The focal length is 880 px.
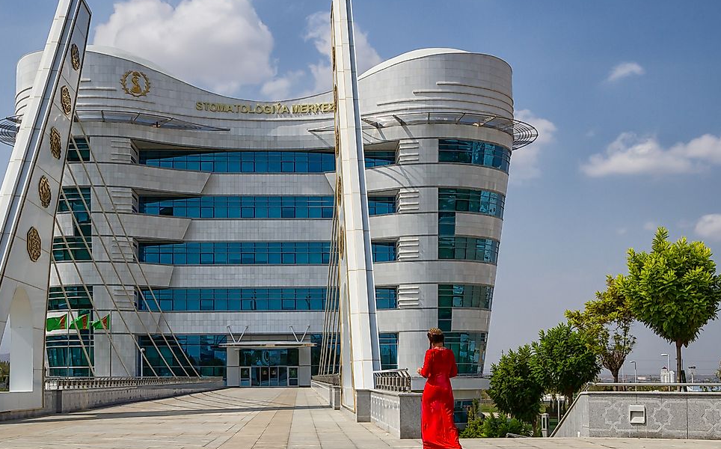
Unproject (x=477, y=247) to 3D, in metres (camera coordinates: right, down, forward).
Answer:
(9.80, 1.92, 74.40)

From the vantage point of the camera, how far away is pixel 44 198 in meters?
31.3

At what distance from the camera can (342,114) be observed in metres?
35.7

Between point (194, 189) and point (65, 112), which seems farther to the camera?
point (194, 189)

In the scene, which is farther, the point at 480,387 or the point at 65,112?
the point at 480,387

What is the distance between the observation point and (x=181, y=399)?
47.0m

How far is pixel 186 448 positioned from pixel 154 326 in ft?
198

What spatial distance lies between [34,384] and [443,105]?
50276 mm

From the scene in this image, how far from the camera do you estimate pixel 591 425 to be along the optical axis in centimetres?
1900

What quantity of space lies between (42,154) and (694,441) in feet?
78.0

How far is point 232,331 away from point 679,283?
4333cm

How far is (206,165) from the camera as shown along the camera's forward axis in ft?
254

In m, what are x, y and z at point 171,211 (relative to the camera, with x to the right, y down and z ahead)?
(-16.69, -1.16, 76.72)

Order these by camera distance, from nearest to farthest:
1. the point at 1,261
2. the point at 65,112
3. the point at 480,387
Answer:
1. the point at 1,261
2. the point at 65,112
3. the point at 480,387

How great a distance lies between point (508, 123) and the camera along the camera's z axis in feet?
252

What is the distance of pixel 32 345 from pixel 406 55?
168 feet

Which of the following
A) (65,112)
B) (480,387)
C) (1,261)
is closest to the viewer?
(1,261)

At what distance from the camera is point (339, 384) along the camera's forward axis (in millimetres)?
40811

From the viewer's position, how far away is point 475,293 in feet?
243

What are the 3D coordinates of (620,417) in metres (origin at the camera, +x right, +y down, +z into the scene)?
(5.45, 4.05, 18.76)

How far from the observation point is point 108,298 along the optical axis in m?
71.8

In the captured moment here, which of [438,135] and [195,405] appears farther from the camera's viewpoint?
[438,135]

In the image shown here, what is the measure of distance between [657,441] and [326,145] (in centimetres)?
6152
